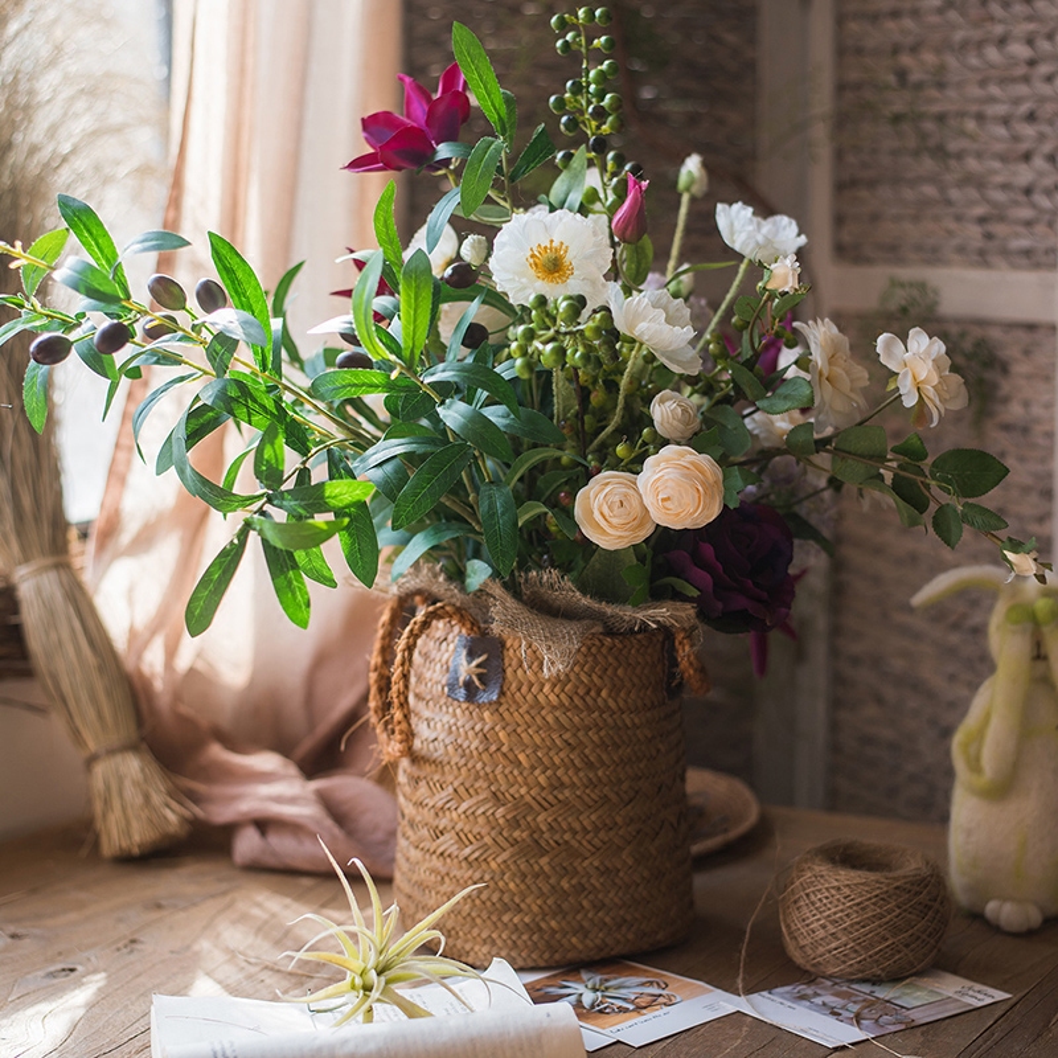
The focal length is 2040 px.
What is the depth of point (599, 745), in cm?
123.3
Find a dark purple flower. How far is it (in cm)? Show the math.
Location: (739, 570)
Endpoints: (717, 517), (762, 661)
Apparent size = √((762 - 717)² + (661 - 517)²) = 151 px
Real size ≈ 9.1 cm
Distance = focal length × real size / apparent size = 2040 × 9.1 / 151 = 122.9 cm
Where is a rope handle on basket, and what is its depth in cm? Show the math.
Location: (401, 668)
Endpoints: (382, 758), (425, 597)
Apparent size = √((425 - 382)² + (758 - 597)²) = 167 px
Real size ≈ 10.4 cm
Distance = focal length × real size / apparent size = 2040 × 10.4 / 167 = 127.0 cm
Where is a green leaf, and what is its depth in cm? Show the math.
Location: (244, 294)
Endpoints: (214, 232), (271, 366)
Apparent size = √((271 - 214)² + (366 - 232)²) = 146 px
Real size ≈ 8.3 cm
Distance = focal length × real size / apparent size = 2040 × 8.3 / 146 = 116.0 cm
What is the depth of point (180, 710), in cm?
153.0
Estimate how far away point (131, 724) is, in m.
1.487
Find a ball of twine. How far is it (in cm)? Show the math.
Location: (864, 910)
Endpoints: (779, 910), (950, 910)
Apparent size = 950 - 779 = 171 px
Real size ≈ 10.3 cm
Distance = focal length × real size / apparent size = 2040 × 10.3 / 171 = 122.9 cm
